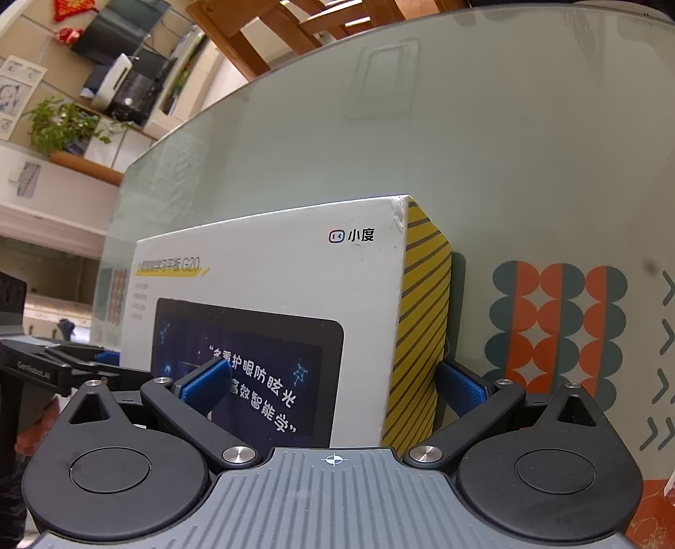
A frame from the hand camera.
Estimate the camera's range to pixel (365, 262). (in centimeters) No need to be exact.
Close to 11 cm.
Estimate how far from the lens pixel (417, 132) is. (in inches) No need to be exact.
Estimated at 7 in.
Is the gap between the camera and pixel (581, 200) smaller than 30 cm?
yes
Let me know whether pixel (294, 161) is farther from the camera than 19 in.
no
